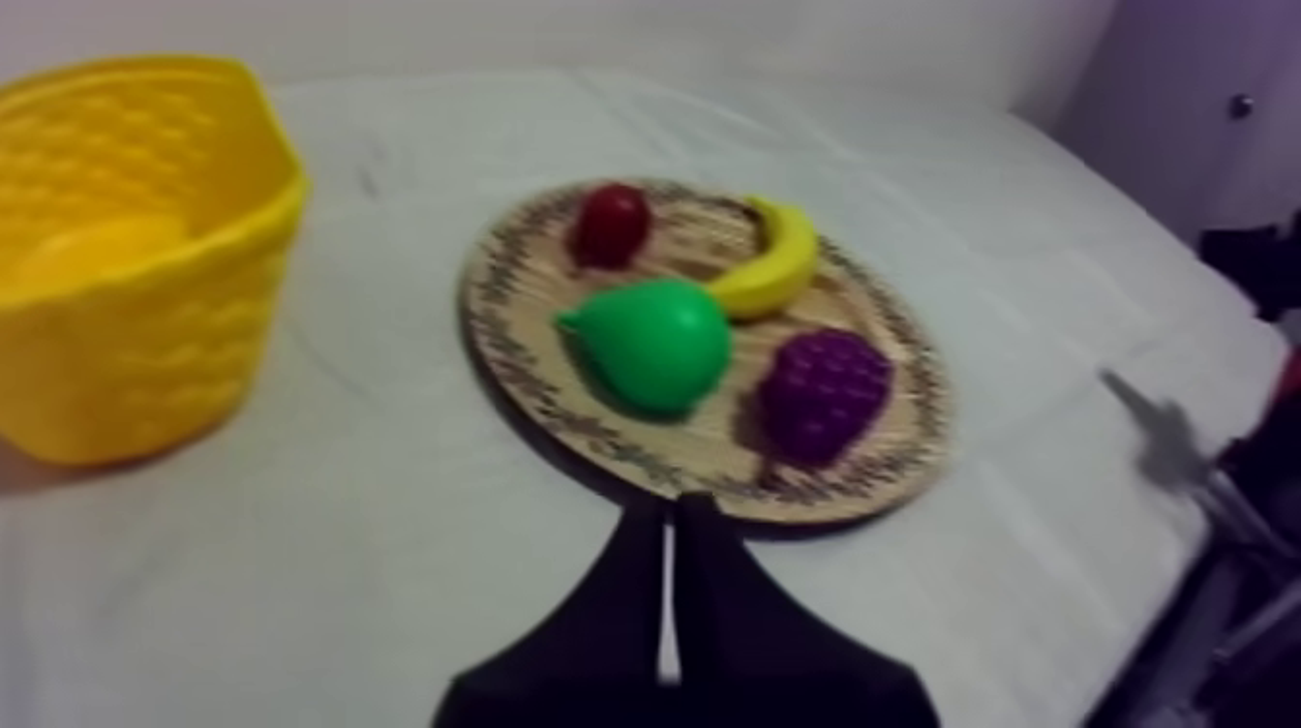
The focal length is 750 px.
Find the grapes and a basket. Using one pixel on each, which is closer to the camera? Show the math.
Grapes: pixel (821, 395), depth ~ 37.6 cm
Basket: pixel (122, 272), depth ~ 21.4 cm
Depths: 21.4 < 37.6
Closer to the camera: basket
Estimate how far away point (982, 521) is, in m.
0.409
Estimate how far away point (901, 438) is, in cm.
43.2
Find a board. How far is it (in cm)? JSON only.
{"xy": [510, 349], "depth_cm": 39.7}
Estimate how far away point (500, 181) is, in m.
0.544
